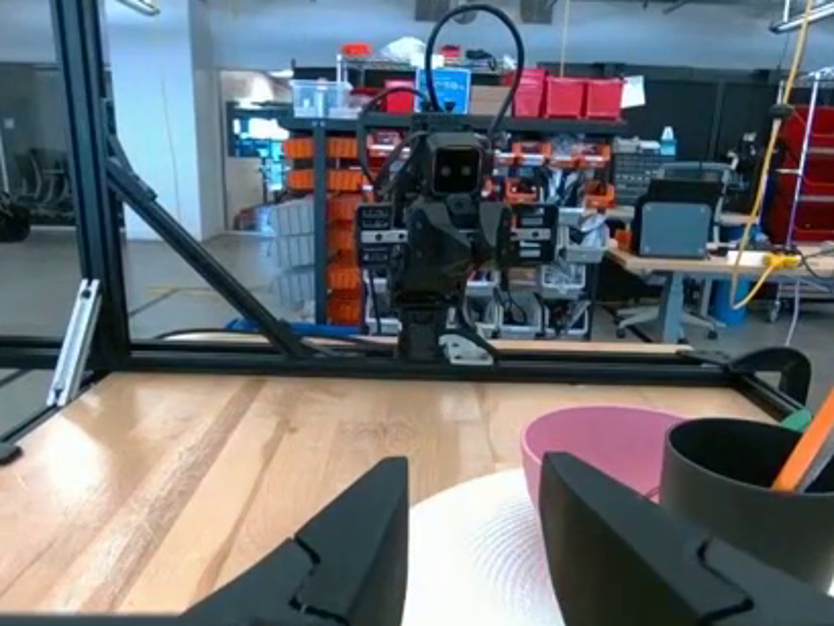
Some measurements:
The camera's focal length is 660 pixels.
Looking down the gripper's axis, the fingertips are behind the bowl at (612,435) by 34.4 cm.
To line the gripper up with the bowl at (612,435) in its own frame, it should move 14.0 cm to the right and 16.4 cm down.
